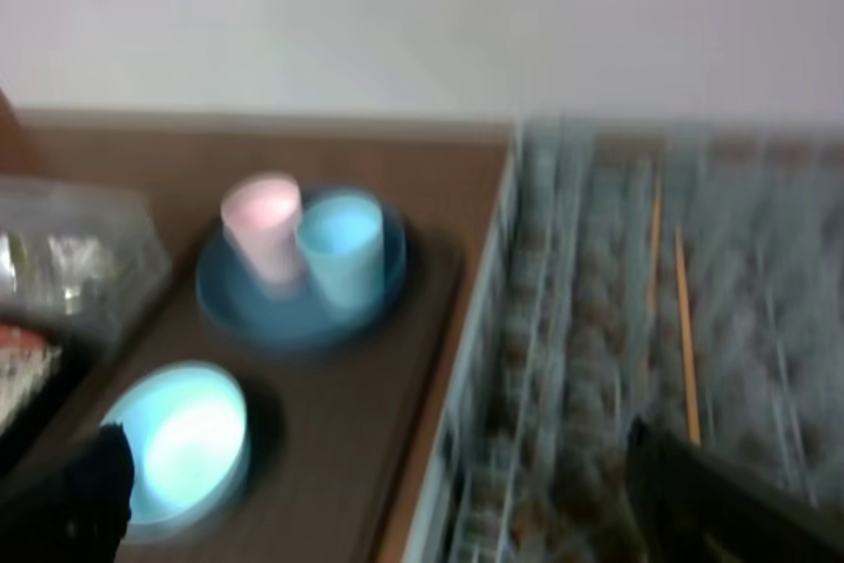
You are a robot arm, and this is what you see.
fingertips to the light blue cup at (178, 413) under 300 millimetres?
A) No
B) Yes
A
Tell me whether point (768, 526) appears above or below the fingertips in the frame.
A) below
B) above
A
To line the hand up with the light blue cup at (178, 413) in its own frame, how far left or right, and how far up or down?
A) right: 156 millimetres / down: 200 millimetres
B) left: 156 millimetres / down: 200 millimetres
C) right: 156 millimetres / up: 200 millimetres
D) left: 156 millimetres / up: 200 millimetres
B
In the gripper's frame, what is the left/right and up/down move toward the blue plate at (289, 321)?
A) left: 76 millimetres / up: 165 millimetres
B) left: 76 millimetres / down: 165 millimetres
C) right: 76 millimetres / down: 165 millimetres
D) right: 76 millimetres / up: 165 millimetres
B
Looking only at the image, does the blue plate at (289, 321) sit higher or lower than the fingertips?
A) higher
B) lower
A
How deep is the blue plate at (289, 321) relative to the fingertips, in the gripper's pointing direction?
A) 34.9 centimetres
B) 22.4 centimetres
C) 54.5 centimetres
A
